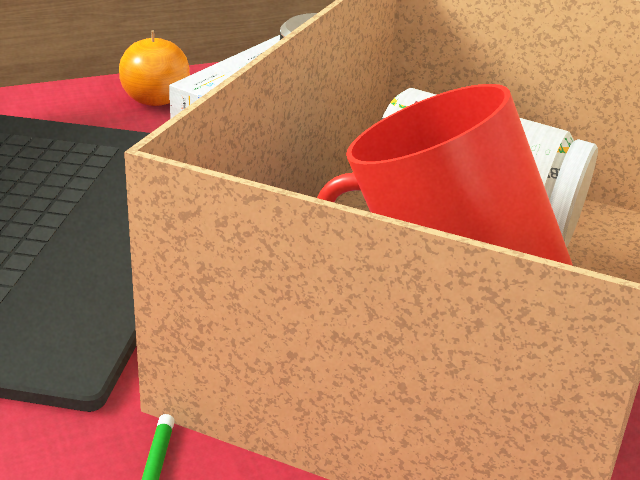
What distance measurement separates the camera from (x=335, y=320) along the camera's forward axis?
50.7 cm

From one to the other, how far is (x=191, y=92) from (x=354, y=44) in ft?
0.635

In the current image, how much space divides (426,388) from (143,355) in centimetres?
16.9

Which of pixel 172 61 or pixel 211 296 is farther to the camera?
pixel 172 61

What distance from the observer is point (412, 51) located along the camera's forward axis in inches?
32.96

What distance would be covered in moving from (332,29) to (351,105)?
88 millimetres

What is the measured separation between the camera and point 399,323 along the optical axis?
0.491m

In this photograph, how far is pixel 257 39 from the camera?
1248 millimetres

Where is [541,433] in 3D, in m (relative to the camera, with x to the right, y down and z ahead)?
(0.105, 0.091, 0.487)

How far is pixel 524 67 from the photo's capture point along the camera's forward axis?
80.4 cm

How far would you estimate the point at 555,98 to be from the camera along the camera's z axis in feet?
2.642

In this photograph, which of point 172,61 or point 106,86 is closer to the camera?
point 172,61

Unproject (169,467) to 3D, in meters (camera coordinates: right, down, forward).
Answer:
(-0.082, 0.125, 0.566)

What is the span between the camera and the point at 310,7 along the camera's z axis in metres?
1.254

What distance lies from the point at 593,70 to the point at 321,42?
0.222 m

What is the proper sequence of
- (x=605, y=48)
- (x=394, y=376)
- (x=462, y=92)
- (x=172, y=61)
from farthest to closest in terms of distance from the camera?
(x=172, y=61)
(x=605, y=48)
(x=462, y=92)
(x=394, y=376)

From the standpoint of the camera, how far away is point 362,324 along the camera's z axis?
0.501 metres

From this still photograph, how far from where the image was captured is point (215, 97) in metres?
0.578

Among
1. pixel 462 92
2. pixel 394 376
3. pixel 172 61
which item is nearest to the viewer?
pixel 394 376

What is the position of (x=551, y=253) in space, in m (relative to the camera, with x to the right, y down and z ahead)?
(0.122, 0.007, 0.543)

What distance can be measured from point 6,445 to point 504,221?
300 millimetres

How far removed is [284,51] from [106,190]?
220 mm

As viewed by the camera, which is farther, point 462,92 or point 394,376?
point 462,92
